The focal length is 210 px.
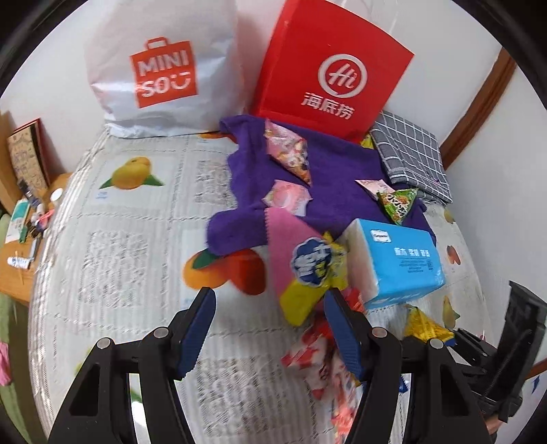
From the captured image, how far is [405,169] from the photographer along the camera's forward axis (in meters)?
0.345

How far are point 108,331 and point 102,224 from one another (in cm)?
11.6

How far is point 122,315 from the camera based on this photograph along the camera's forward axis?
0.145 metres

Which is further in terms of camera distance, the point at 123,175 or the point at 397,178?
the point at 397,178

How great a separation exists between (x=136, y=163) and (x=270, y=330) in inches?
10.51

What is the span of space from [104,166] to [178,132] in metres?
0.132

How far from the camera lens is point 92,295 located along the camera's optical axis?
0.142 m

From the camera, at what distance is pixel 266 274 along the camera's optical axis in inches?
8.25

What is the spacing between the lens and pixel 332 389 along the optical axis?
0.136 meters

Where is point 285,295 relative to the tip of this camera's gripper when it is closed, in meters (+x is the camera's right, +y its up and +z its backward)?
(0.013, -0.012, -0.034)

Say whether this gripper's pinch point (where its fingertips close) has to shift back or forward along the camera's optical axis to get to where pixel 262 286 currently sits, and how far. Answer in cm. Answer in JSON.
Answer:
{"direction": "forward", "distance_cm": 7.2}

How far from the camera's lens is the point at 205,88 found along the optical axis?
0.223m

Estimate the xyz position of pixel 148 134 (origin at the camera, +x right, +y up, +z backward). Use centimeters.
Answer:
(-19.3, 16.4, -26.6)

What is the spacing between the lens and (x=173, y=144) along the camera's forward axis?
0.891ft

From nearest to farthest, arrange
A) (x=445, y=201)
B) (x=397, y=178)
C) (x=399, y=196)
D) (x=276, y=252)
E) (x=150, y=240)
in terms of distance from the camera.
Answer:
(x=276, y=252) → (x=150, y=240) → (x=399, y=196) → (x=397, y=178) → (x=445, y=201)

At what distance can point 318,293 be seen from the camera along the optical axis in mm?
158

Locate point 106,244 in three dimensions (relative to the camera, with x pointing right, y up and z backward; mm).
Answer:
(-169, -7, -171)

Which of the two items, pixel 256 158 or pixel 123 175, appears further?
pixel 256 158

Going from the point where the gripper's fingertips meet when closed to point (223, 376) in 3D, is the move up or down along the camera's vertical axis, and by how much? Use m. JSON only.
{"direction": "down", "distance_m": 0.083}

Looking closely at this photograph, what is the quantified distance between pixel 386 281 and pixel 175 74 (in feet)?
1.145

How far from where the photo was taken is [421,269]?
19.8 cm

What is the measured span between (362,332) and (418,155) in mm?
576

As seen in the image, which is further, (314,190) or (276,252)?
(314,190)

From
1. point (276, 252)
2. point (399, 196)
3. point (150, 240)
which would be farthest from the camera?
point (399, 196)

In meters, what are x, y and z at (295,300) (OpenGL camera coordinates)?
(0.021, -0.051, -0.161)

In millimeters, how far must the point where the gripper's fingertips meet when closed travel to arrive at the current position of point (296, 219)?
71

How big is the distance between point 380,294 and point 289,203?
5.34 inches
